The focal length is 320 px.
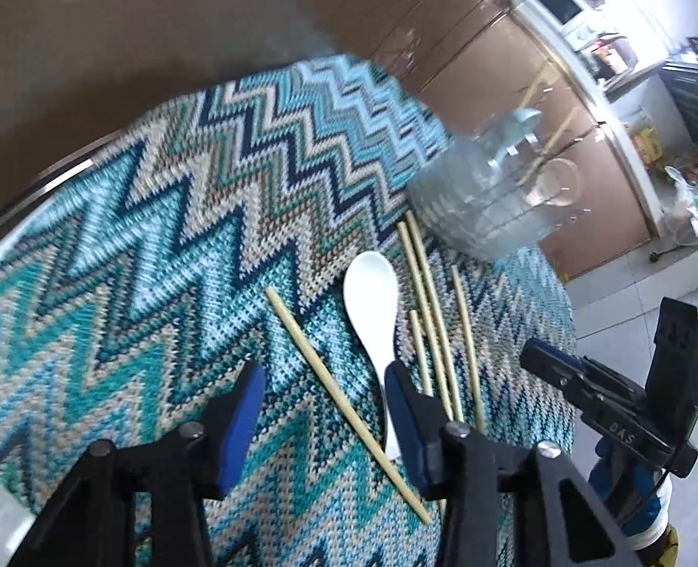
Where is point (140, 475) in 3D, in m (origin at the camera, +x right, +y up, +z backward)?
(-0.050, -0.047, -0.055)

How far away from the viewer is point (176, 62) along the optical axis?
170 millimetres

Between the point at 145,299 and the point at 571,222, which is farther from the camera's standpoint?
the point at 571,222

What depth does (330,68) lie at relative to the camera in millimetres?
317

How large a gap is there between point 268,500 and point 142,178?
0.188 meters

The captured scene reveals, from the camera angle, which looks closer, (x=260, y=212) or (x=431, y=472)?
(x=431, y=472)

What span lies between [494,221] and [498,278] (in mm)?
107

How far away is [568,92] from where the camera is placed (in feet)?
2.204

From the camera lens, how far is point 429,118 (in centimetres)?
39.8

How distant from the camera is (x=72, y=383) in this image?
9.7 centimetres

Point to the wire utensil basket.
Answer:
[481, 216]

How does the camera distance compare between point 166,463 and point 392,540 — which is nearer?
point 166,463

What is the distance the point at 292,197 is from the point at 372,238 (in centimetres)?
6.8

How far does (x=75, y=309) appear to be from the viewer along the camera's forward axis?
10.8 cm

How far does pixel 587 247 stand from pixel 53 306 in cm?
131.4

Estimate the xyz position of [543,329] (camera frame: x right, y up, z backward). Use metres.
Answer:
(0.268, -0.061, -0.378)

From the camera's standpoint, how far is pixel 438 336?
242mm

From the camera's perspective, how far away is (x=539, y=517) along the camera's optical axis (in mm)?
47
